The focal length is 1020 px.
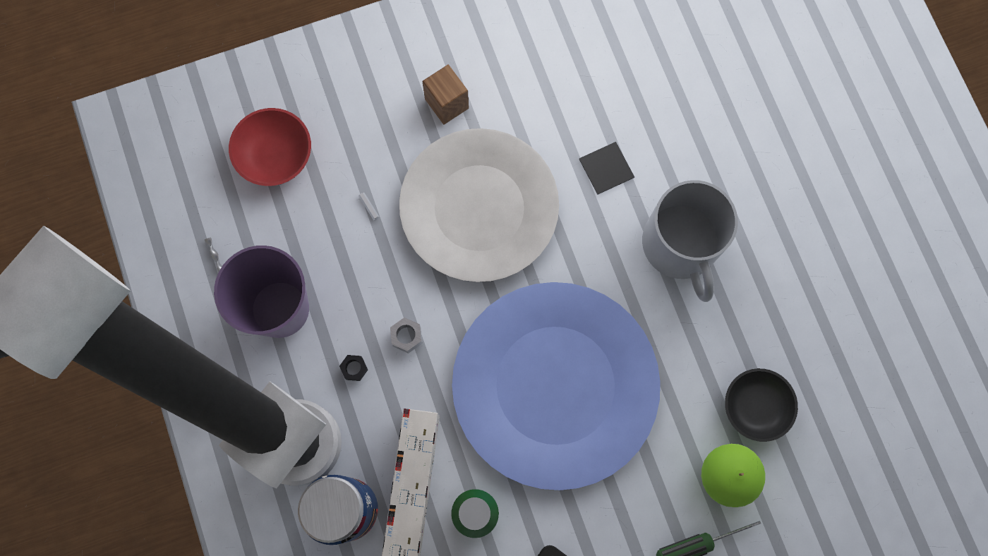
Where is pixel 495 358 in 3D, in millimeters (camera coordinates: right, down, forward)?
(1, 87, 1104)

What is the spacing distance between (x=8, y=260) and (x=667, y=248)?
1.380 metres

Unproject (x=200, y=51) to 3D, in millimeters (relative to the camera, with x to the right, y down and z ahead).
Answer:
(-574, -443, 1999)

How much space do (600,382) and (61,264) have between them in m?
0.618

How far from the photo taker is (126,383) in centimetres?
73.1

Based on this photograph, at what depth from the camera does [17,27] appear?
6.586 feet

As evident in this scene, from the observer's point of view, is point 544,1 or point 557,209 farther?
point 544,1

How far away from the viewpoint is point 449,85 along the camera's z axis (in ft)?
3.683

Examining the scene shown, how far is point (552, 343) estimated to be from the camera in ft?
3.644

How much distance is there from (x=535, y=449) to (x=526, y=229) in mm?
241

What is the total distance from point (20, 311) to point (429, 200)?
572 mm

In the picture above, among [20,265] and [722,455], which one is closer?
[20,265]

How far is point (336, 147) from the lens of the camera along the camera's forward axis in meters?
1.162

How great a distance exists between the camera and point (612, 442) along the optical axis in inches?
42.55

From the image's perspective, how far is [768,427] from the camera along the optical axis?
1.090 m

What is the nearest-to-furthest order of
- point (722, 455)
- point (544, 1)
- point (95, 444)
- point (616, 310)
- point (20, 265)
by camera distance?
point (20, 265), point (722, 455), point (616, 310), point (544, 1), point (95, 444)

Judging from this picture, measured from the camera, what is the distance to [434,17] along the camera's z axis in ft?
3.933

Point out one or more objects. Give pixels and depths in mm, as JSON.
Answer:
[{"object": "plate", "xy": [479, 204], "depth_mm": 1145}]
